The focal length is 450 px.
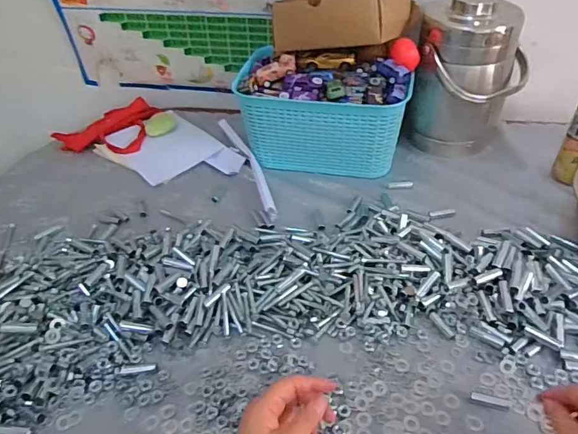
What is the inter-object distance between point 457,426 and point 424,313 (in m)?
0.136

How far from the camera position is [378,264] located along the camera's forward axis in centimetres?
58.0

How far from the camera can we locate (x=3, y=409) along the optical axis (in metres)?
0.468

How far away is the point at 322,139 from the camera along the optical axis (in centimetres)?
73.8

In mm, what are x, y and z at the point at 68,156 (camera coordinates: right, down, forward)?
(-408, -110, 854)

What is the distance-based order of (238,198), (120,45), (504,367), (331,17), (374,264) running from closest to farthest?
(504,367) < (374,264) < (331,17) < (238,198) < (120,45)

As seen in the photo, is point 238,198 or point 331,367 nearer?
point 331,367

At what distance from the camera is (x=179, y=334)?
536mm

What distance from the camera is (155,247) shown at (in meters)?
0.636

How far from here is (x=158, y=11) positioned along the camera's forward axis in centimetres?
86.2

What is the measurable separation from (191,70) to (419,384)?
746 mm

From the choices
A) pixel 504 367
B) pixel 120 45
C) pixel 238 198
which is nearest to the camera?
pixel 504 367

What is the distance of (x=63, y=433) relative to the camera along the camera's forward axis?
0.465 meters

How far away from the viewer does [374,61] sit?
28.56 inches

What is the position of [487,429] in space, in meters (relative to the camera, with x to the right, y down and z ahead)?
(0.199, 0.214, 0.441)

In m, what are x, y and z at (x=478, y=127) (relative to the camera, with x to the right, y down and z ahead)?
(0.326, -0.153, 0.786)

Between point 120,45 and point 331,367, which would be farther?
point 120,45

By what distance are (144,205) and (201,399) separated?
362mm

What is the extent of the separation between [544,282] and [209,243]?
439 millimetres

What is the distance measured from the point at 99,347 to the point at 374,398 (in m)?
0.315

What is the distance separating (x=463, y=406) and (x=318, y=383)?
0.169 m

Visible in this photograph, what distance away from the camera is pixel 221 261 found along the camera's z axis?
23.64 inches

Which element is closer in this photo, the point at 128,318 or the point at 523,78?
the point at 128,318
